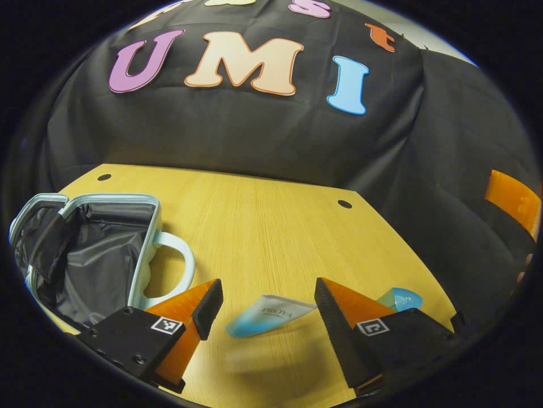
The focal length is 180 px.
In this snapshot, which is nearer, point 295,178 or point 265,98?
point 265,98

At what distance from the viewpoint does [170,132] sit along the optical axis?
0.472m

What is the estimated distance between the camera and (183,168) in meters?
0.558

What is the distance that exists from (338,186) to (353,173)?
8.8 cm

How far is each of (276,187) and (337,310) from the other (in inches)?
18.90

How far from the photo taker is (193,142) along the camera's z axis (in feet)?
1.668

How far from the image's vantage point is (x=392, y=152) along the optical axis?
0.602 m

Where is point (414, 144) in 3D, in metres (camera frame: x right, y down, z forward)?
(0.609, -0.292, 0.550)

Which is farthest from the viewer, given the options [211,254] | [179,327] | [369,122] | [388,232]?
[369,122]

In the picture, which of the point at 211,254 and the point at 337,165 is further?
the point at 337,165

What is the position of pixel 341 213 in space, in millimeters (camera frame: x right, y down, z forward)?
(195, 29, 478)

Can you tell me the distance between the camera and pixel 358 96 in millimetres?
464

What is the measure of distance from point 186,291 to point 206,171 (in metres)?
0.523

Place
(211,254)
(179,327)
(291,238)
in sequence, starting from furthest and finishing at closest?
1. (291,238)
2. (211,254)
3. (179,327)

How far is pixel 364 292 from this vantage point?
0.240 meters

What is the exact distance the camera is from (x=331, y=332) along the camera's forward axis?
0.082 metres

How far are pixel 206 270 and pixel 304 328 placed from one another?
0.539ft

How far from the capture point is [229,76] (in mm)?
389

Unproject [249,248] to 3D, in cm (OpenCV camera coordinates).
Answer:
(-3.7, 8.6, 29.9)

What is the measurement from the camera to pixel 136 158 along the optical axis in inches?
19.79

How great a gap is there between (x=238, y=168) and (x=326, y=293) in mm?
539

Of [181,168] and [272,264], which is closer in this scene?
[272,264]

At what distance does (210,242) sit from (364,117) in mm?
652
